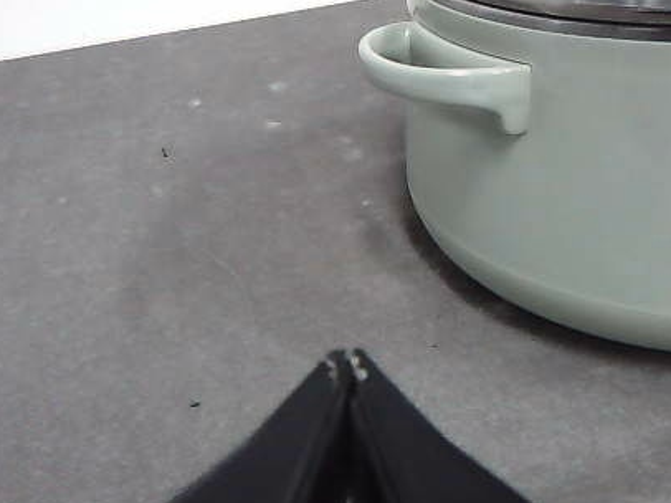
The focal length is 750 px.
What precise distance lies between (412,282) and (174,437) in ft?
0.43

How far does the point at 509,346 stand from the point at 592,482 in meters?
0.07

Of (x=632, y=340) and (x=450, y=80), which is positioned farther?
(x=632, y=340)

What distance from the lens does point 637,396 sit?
28.5cm

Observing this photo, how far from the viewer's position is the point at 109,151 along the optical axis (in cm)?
52.1

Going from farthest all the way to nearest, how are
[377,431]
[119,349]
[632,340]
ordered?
[119,349] → [632,340] → [377,431]

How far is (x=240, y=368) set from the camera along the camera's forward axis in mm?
322

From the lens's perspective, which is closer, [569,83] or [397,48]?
[569,83]

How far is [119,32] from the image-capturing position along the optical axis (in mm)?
746

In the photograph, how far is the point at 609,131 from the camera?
238 mm

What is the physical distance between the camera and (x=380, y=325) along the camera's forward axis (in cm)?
33.5

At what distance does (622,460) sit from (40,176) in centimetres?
39.9

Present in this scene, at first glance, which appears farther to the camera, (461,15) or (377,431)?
(461,15)

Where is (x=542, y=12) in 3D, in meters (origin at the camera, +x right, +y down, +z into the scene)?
(0.066, -0.076, 0.236)

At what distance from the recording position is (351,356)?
0.436 feet

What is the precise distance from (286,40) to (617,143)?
495 mm

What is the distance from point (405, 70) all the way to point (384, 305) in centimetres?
12.7

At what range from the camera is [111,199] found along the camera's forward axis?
463mm

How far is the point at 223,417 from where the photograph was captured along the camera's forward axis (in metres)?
0.30

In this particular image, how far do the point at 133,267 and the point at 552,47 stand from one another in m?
0.25

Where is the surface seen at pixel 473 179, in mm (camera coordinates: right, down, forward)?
(54, -28, 290)

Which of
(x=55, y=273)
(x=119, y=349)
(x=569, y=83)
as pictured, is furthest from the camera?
(x=55, y=273)

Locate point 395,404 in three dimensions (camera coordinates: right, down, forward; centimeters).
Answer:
(0.9, 2.2, 10.9)
